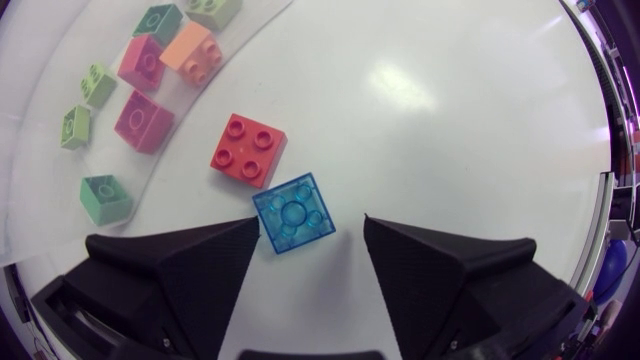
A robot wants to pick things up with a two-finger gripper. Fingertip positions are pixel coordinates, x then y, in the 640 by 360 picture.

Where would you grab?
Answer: [[237, 234], [329, 148]]

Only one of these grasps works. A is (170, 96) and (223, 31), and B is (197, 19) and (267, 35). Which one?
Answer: A

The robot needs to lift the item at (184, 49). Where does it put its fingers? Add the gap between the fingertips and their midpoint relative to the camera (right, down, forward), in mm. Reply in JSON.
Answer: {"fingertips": [[182, 95], [219, 36]], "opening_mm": 49, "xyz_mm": [-74, -67, 130]}

